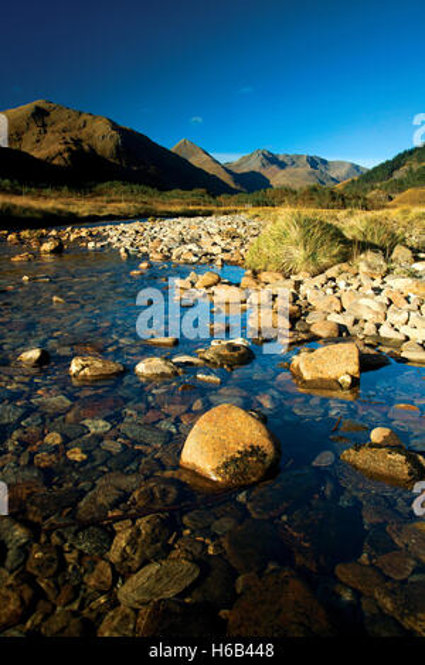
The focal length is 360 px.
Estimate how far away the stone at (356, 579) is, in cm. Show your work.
Edges: (337, 565), (381, 587)
Real size ≈ 23.8 cm
Size in pixels = √((381 − 337)² + (587 − 565)²) = 49 px
Depth = focal length × real size ÷ size in pixels = 360 × 23.8 ÷ 49 = 174.9 cm
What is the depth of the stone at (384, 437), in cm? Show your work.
Edges: (370, 441), (402, 442)
Real size ≈ 24.0 cm
Size in pixels = √((402 − 370)² + (442 − 441)²) = 32 px
Depth = focal length × real size ÷ size in pixels = 360 × 24.0 ÷ 32 = 270.0 cm
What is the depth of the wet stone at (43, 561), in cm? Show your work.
Edges: (43, 544), (43, 578)
Real size ≈ 16.9 cm
Size in pixels = 578 − 544 = 34 px
Depth = focal length × real size ÷ size in pixels = 360 × 16.9 ÷ 34 = 178.9 cm
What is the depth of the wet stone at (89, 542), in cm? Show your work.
Edges: (72, 541), (111, 541)
Real size ≈ 20.6 cm
Size in pixels = 111 − 72 = 39 px
Depth = focal length × real size ÷ size in pixels = 360 × 20.6 ÷ 39 = 190.2 cm
